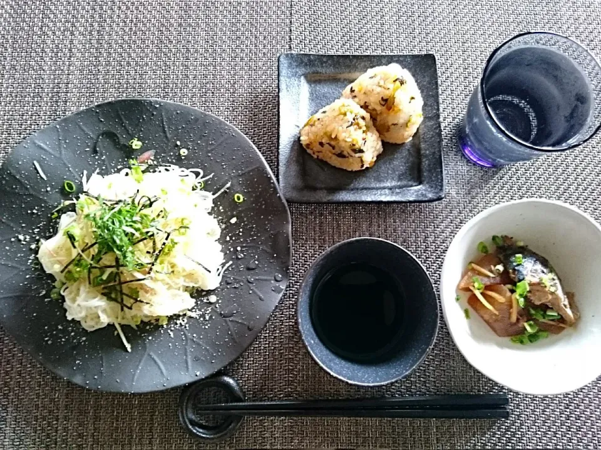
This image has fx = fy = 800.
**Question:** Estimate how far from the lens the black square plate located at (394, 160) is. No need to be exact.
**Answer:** about 592mm

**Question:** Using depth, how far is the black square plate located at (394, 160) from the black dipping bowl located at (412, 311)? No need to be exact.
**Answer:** about 117mm

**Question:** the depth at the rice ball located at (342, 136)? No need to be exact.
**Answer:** about 558mm

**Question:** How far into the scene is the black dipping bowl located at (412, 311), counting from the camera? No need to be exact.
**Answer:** about 544mm

